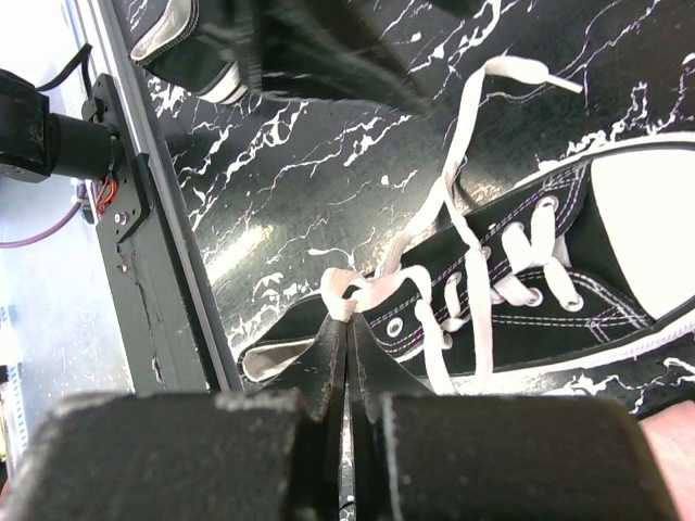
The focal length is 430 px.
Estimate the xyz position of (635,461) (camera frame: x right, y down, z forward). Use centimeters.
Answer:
(2.1, 1.5, 3.1)

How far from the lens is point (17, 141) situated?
1.220ft

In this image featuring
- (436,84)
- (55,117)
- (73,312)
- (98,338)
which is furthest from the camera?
(73,312)

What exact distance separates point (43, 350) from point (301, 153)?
53.9 centimetres

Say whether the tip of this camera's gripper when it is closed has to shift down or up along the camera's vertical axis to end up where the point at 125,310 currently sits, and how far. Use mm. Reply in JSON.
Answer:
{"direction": "down", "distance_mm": 31}

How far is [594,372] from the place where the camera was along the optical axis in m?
0.20

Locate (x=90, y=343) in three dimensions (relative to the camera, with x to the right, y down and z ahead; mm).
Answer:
(-320, 96, 516)

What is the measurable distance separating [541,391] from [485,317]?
3.04 inches

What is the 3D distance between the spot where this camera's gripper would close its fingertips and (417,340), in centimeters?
5.1

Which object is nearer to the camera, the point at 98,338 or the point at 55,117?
the point at 55,117

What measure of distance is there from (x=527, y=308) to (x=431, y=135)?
0.12 m

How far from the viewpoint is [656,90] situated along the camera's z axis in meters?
0.19

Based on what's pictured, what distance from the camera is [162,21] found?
310 millimetres

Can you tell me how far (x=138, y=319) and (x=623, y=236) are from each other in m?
0.44

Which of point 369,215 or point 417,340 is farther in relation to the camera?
point 369,215

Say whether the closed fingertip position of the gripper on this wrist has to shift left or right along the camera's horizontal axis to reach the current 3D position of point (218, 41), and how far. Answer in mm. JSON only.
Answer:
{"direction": "left", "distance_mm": 52}

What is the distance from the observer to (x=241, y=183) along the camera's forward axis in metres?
0.36

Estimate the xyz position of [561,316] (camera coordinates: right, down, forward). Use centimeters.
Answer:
(9.1, 2.2, 18.3)

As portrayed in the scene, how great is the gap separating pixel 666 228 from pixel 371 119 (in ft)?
0.60

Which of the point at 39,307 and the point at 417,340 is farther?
the point at 39,307

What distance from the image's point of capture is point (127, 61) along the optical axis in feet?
1.57

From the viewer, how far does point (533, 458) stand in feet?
0.10

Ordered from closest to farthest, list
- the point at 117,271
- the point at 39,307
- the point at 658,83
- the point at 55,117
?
the point at 658,83, the point at 55,117, the point at 117,271, the point at 39,307

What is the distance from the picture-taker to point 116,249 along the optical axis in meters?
0.47

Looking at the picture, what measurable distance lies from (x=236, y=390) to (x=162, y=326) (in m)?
0.12

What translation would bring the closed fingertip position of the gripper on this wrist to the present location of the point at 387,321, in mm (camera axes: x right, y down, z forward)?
(19, 8, 56)

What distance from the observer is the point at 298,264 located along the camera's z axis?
32.0 cm
